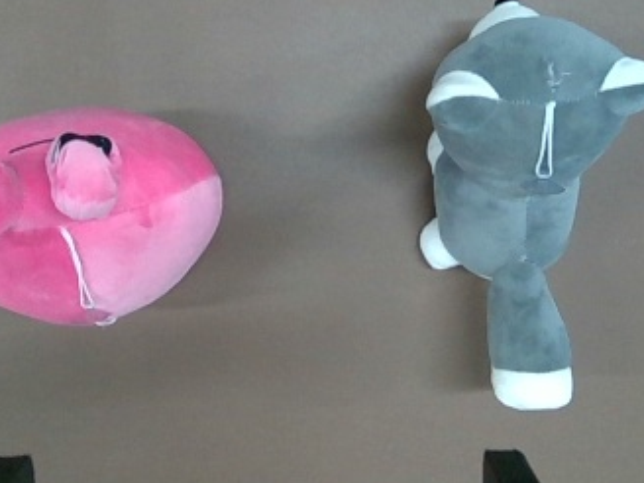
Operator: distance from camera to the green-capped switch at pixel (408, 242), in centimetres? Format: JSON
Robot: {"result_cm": null}
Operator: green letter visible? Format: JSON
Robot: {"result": false}
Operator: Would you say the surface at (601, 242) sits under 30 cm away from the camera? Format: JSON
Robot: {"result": false}
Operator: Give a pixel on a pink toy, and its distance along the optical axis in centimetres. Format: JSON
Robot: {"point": [79, 216], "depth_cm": 41.1}
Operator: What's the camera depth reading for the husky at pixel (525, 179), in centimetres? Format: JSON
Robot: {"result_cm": 47.2}
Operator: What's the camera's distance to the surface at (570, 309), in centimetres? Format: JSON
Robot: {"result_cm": 61.7}
